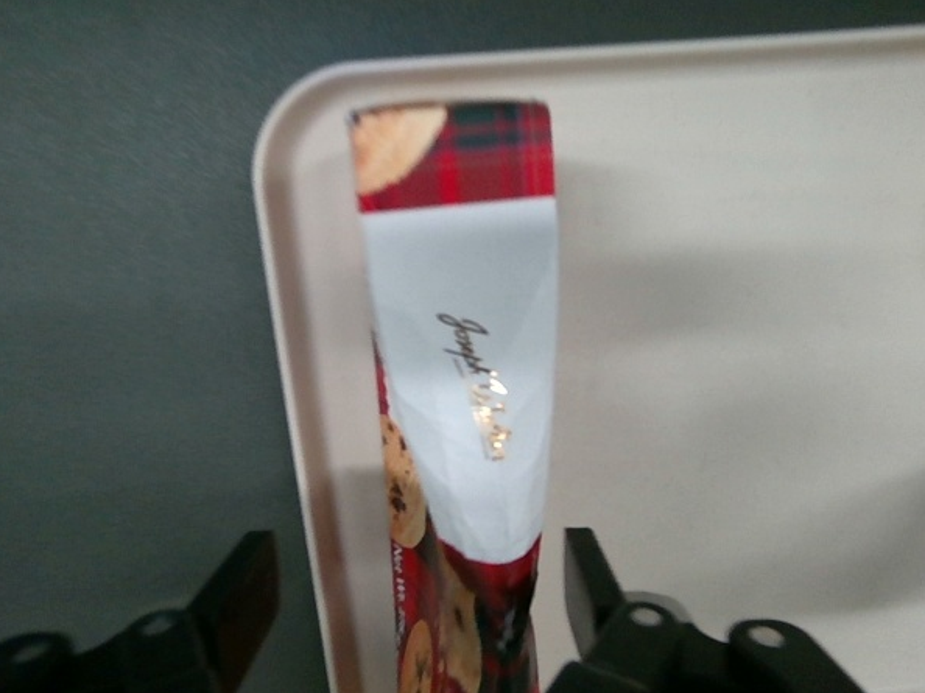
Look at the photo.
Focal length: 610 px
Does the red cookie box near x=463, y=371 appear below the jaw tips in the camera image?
No.
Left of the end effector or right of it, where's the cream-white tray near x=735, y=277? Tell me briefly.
right
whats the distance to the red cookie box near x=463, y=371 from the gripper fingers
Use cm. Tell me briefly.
6.8 cm, roughly.
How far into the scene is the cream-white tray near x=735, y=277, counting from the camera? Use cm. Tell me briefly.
Close to 21.1 cm.
